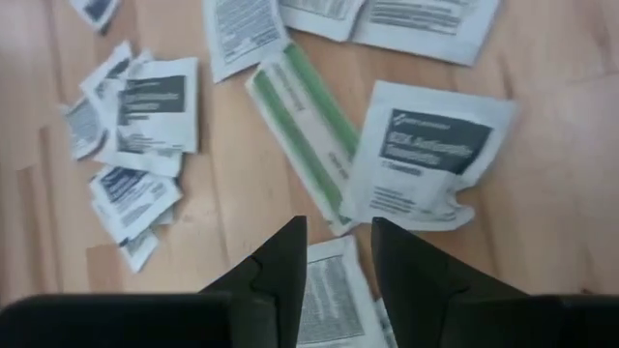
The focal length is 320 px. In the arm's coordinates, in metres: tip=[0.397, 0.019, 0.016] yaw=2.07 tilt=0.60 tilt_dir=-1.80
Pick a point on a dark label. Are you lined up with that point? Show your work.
Dark label: pixel (432, 141)
Where the gripper would land, going straight down: (362, 221)
Offset right in the picture ≈ 0.028 m
Offset up in the picture ≈ 0.032 m
Picture right, in the arm's axes = (cos(yaw), sin(yaw)) = (cos(2.07), sin(2.07)) = (-0.479, 0.878)
Picture up, in the arm's axes = (-sin(yaw), cos(yaw)) = (-0.878, -0.479)
Move = offset right × picture right + offset up × picture up = 0.028 × (-0.479, 0.878) + 0.032 × (-0.878, -0.479) = (-0.042, 0.009) m
Target = tip + move = (0.397, 0.019) + (-0.042, 0.009) = (0.355, 0.028) m
Length of the move = √((-0.042)² + 0.009²) = 0.043 m
Lined up (within 0.02 m)? 0.043 ≥ 0.02, so no
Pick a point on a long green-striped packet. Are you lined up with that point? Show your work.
Long green-striped packet: pixel (314, 131)
Where the gripper would land, going straight down: (362, 221)
Offset right in the picture ≈ -0.022 m
Offset up in the picture ≈ 0.039 m
Picture right, in the arm's axes = (cos(yaw), sin(yaw)) = (cos(2.07), sin(2.07)) = (-0.479, 0.878)
Picture up, in the arm's axes = (-sin(yaw), cos(yaw)) = (-0.878, -0.479)
Move = offset right × picture right + offset up × picture up = -0.022 × (-0.479, 0.878) + 0.039 × (-0.878, -0.479) = (-0.024, -0.038) m
Target = tip + move = (0.397, 0.019) + (-0.024, -0.038) = (0.373, -0.019) m
Length of the move = √((-0.024)² + (-0.038)²) = 0.045 m
Lined up (within 0.02 m)? 0.045 ≥ 0.02, so no
